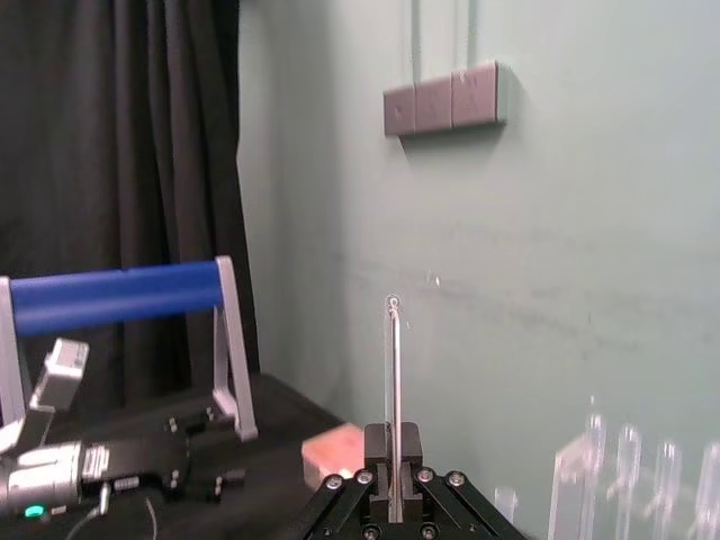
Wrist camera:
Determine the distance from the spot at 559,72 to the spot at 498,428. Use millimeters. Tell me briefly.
It's about 611 mm.
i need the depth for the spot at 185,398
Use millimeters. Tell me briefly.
Its depth is about 817 mm.
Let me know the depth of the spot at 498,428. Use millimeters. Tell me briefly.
Approximately 824 mm.
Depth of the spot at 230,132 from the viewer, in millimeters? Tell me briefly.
It's about 993 mm away.
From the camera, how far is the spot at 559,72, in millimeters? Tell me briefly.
About 648 mm.
